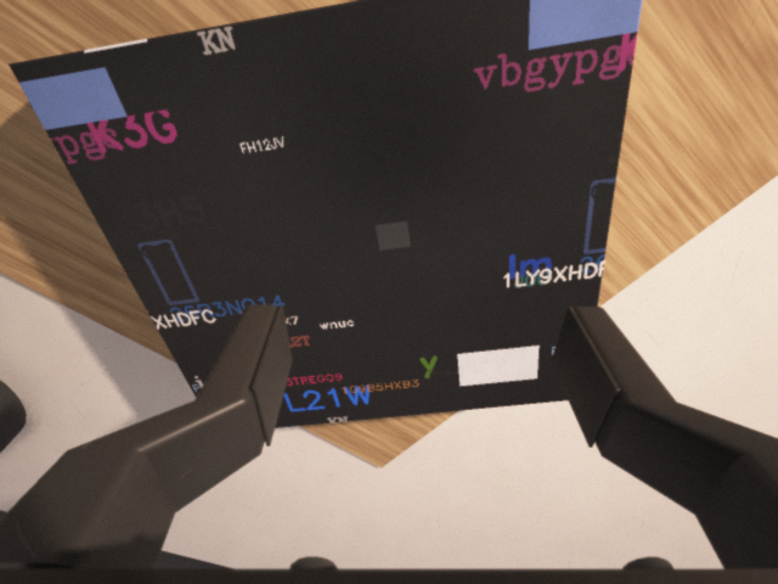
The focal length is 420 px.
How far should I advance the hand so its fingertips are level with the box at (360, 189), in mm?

Close to 81 mm.

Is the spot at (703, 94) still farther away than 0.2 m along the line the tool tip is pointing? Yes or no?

no

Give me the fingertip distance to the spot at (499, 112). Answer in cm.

9.4 cm in a straight line.

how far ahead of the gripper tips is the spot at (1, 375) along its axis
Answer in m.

Approximately 0.123 m.

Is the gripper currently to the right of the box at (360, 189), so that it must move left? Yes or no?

yes

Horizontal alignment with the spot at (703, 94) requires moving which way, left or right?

Should be right.

